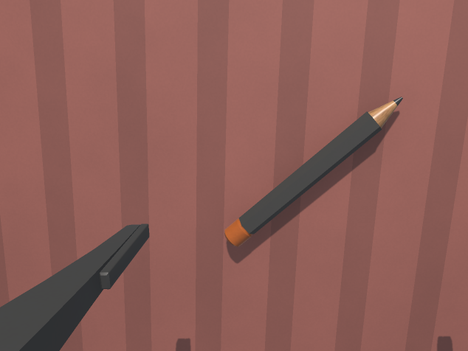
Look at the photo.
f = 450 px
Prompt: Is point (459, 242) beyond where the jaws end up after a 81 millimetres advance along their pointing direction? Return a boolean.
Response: False

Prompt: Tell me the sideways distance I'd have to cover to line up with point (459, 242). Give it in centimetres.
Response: right by 6.0

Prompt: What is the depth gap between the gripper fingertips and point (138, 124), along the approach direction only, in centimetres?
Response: 5.1

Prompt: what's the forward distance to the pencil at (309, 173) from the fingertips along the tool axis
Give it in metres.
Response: 0.041

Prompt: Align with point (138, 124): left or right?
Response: left

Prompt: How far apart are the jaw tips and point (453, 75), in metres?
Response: 0.083

